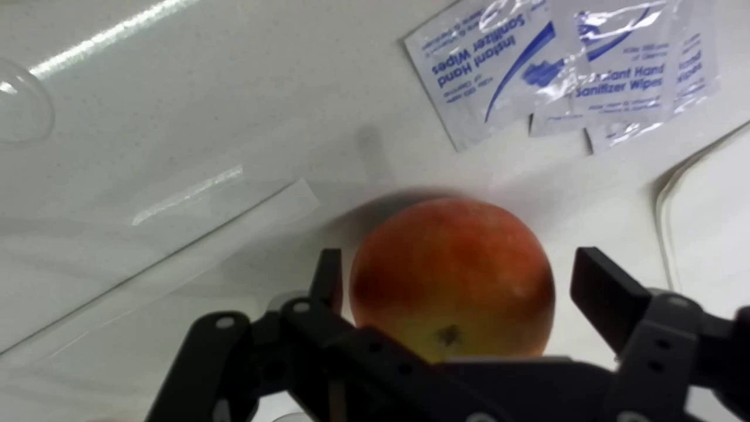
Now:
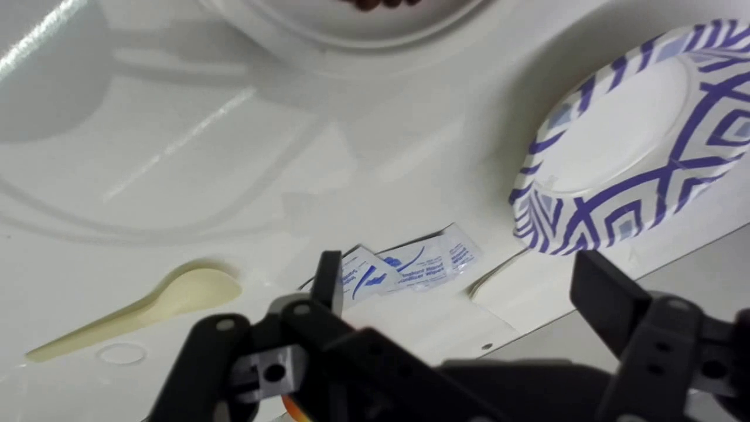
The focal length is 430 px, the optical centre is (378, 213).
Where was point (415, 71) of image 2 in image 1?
out of view
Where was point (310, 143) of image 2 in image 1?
out of view
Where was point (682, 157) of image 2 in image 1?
out of view
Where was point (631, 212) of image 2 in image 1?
out of view
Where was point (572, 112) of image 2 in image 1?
out of view
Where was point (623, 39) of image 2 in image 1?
out of view
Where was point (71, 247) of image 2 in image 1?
out of view
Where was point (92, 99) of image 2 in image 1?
out of view
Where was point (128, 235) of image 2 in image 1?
out of view
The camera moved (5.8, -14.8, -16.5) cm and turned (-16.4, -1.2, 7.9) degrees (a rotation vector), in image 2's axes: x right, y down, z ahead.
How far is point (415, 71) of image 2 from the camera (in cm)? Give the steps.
Same point in image 1: out of view, so can't triangulate
Depth by eye ≈ 19.4 cm
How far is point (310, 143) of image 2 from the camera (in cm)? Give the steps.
Same point in image 1: out of view, so can't triangulate
Depth by eye ≈ 20.7 cm
